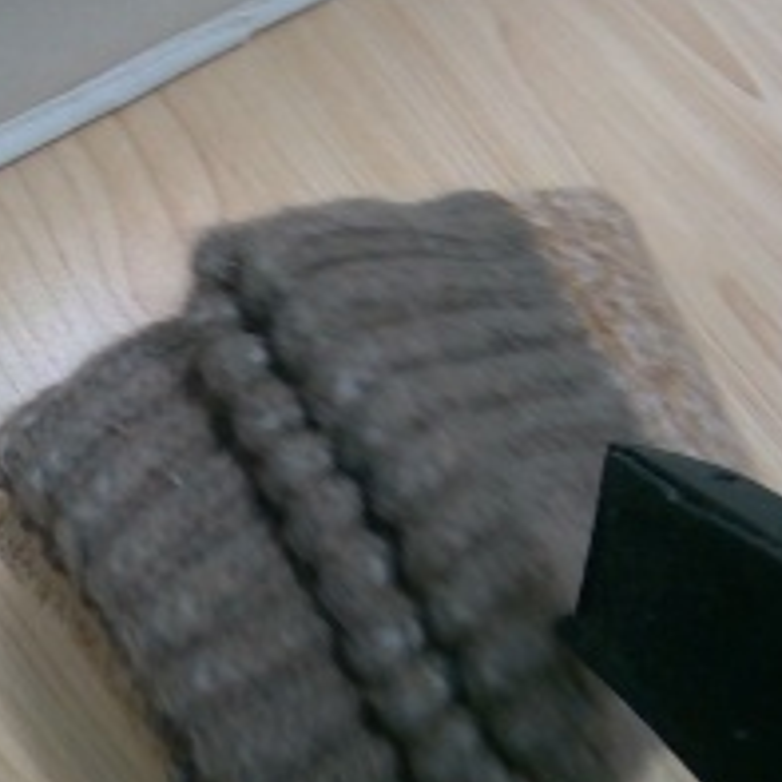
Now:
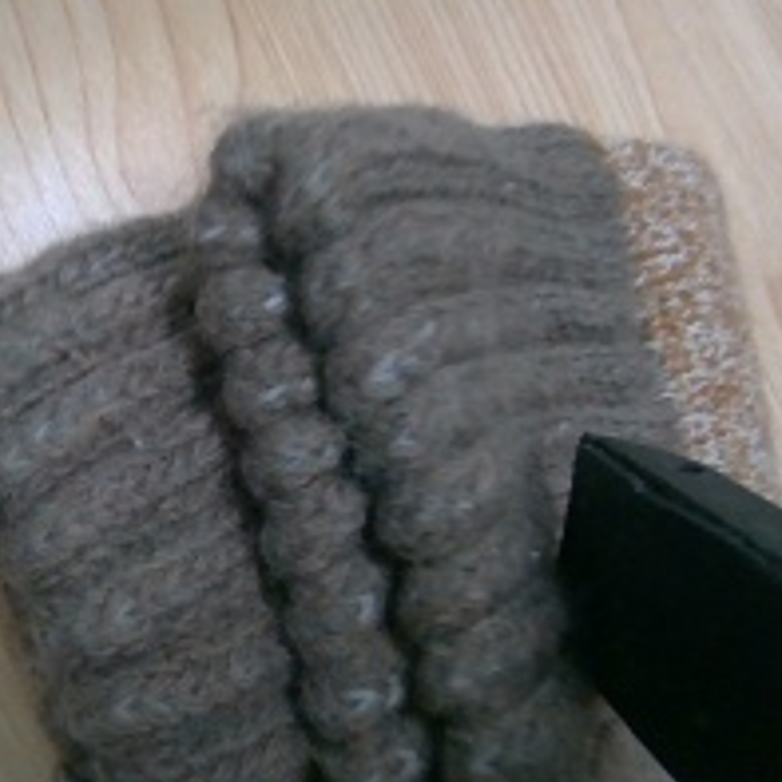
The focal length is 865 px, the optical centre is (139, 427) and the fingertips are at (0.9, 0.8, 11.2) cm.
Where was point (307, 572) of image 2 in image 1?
[325, 549]
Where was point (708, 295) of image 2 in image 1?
[632, 300]
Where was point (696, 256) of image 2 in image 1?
[612, 270]
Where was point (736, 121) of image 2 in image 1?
[653, 155]
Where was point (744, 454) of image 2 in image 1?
[700, 425]
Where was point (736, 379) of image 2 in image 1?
[677, 364]
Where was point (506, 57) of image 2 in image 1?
[440, 142]
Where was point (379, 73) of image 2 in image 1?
[334, 175]
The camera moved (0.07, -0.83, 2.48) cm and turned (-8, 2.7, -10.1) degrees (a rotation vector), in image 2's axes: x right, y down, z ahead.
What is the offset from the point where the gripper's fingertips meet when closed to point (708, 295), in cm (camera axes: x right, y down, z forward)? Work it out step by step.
In image 1: (632, 300)
Lens distortion: small
With the camera's turn undone = (632, 300) rotated by (8, -2.7, 10.1) degrees = (615, 265)
Disparity in x = 615 - 708 = -93 px
Pixels from centre = 615 - 139 = 476 px
Depth = (focal length * move right - pixels from centre * move ahead) / disparity = (865 * 0.07 - 476 * 2.48) / (-93) = (60.55 - 1180.48) / (-93) = -1119.93 / (-93) = 12.0 cm
Right of the camera = (x - centre x) * depth / focal length = (708 - 139) * 12.0 / 865 = 7.9 cm
Down from the camera = (y - centre y) * depth / focal length = (295 - 427) * 12.0 / 865 = -1.8 cm
Offset = (right, down, depth) - fingertips = (7.9, -1.8, 12.0) - (0.9, 0.8, 11.2) = (7.0, -2.6, 0.8) cm
Between the fingers? no
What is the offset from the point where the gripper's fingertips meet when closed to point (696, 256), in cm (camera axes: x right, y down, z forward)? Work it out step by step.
In image 1: (612, 270)
Lens distortion: small
With the camera's turn undone = (612, 270) rotated by (8, -2.7, 10.1) degrees = (604, 231)
Disparity in x = 604 - 696 = -92 px
Pixels from centre = 604 - 139 = 465 px
Depth = (focal length * move right - pixels from centre * move ahead) / disparity = (865 * 0.07 - 465 * 2.48) / (-92) = (60.55 - 1153.2) / (-92) = -1092.65 / (-92) = 11.9 cm
Right of the camera = (x - centre x) * depth / focal length = (696 - 139) * 11.9 / 865 = 7.7 cm
Down from the camera = (y - centre y) * depth / focal length = (256 - 427) * 11.9 / 865 = -2.4 cm
Offset = (right, down, depth) - fingertips = (7.7, -2.4, 11.9) - (0.9, 0.8, 11.2) = (6.8, -3.2, 0.7) cm
Between the fingers? no
